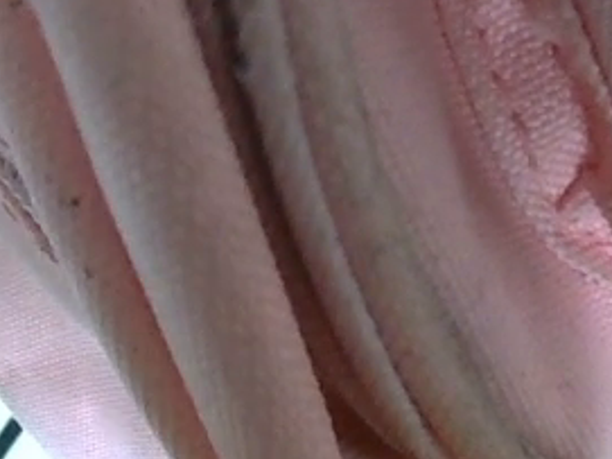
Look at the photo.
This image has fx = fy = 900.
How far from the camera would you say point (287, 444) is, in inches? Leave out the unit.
2.4
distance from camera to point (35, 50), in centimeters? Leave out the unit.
6.2
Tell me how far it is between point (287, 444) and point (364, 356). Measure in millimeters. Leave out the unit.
11
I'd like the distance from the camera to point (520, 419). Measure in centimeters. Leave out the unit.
7.2
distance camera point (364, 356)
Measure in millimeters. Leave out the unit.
68
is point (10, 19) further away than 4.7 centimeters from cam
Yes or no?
Yes.
